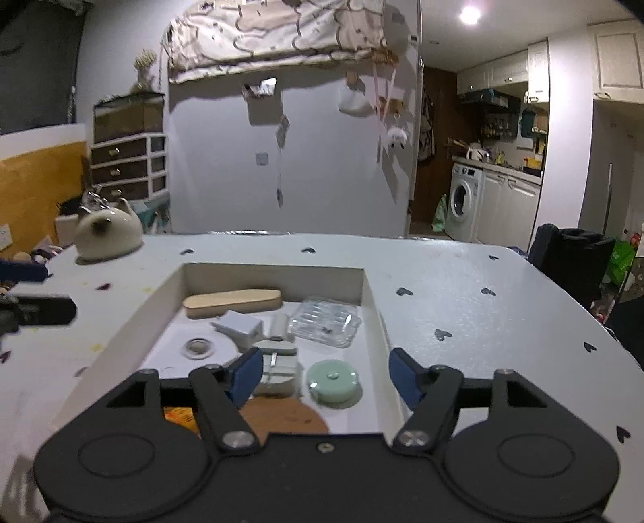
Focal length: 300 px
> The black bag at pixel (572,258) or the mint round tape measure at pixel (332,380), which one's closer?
the mint round tape measure
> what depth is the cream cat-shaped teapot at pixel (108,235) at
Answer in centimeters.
53 centimeters
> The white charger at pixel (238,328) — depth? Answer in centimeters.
33 centimeters
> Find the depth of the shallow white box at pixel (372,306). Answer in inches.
14 inches
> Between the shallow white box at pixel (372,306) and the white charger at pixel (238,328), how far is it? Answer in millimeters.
160 millimeters
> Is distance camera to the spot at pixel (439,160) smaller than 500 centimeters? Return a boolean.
true
